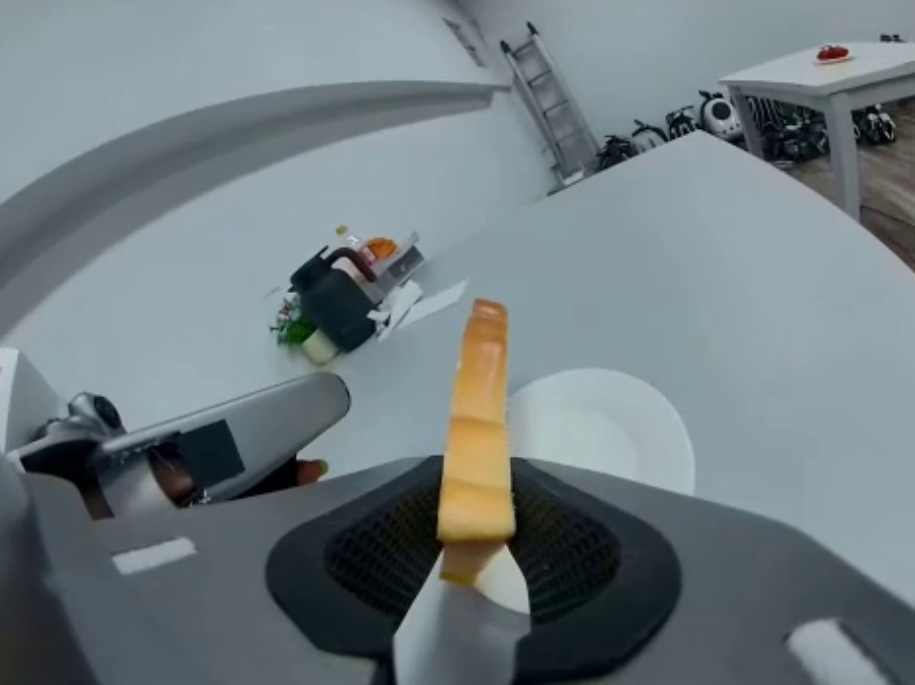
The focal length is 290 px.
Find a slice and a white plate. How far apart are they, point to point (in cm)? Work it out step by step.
Slice: at (474, 503), depth ~ 8.3 cm
White plate: at (592, 419), depth ~ 17.5 cm
Difference across the image ~ 7.5 cm
Depth difference = 17.5 - 8.3 = 9.2 cm
Distance = sqrt(difference across the image**2 + depth difference**2) = sqrt(7.5**2 + 9.2**2) = 11.9 cm
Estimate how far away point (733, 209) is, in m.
0.25
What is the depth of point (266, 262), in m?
0.69
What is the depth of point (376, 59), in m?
1.01
